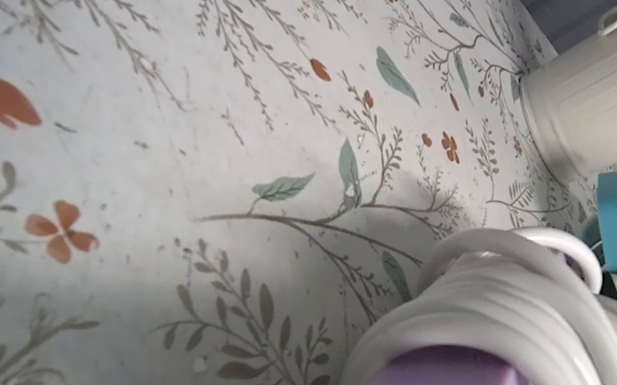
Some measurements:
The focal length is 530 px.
Determine whether pixel (50, 16) is positioned farther from the camera than pixel (212, 96). Yes or no?

no

What depth does the camera see pixel (97, 169) at? In centimeters, please.

Pixel (97, 169) sits about 12.7 centimeters away.

Length of the straight line joining pixel (83, 27) and pixel (50, 16)? In centimeters, please.

Approximately 0.7 centimeters.

From where the camera sits, does pixel (14, 343) lie nearer than pixel (146, 133)? Yes or no?

yes

What's the distance to pixel (410, 237) from the camera position? In centimeters, please.

Roughly 20.5 centimeters.

